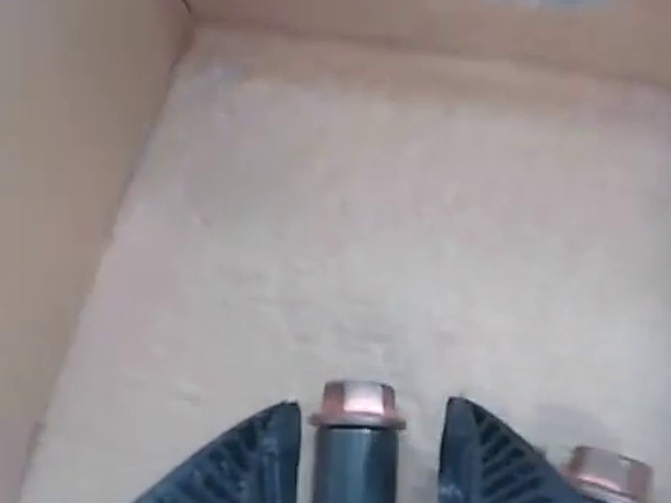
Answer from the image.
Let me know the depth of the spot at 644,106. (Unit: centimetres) Looks like 17.2cm.
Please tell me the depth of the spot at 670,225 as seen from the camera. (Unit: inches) It's about 6.3in away.
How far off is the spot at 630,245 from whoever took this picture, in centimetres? Around 16.0cm.
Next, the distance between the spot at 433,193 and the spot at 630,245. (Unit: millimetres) It's about 51mm.
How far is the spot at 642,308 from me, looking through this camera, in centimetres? Depth: 15.5cm.
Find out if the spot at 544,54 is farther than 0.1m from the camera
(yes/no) yes
